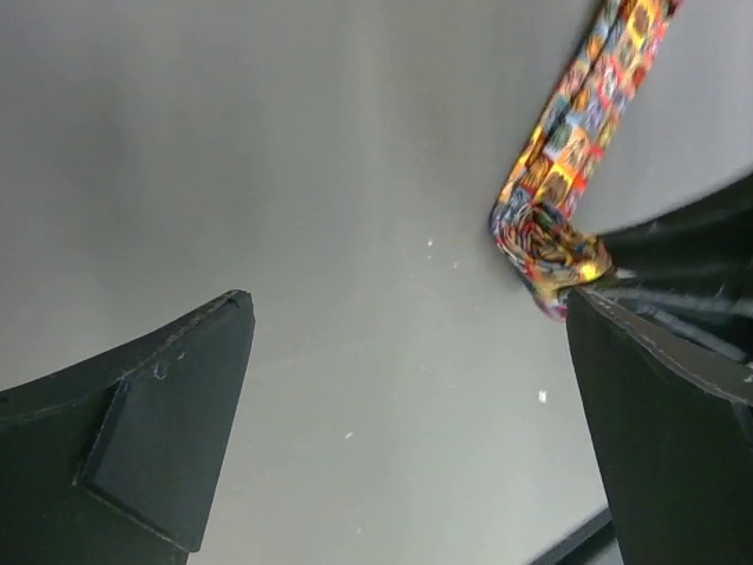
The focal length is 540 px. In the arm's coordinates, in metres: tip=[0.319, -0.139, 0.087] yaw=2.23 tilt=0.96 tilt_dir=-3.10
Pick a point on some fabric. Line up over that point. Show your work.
Fabric: pixel (555, 259)
Spot straight below the gripper: (285, 262)
Offset right in the image: about 0.108 m
Offset up in the image: about -0.006 m
Image right, in the arm's axes = (cos(yaw), sin(yaw)) = (cos(2.23), sin(2.23)) = (-0.612, 0.790)
Image up, in the arm's axes = (-sin(yaw), cos(yaw)) = (-0.790, -0.612)
Move = offset right * image right + offset up * image up = 0.108 * (-0.612, 0.790) + (-0.006) * (-0.790, -0.612) = (-0.061, 0.089) m
New position = tip + move = (0.319, -0.139) + (-0.061, 0.089) = (0.258, -0.050) m
Length of the move = sqrt((-0.061)^2 + 0.089^2) = 0.108 m
Lined up already (within 0.02 m)? 0.108 >= 0.02, so no
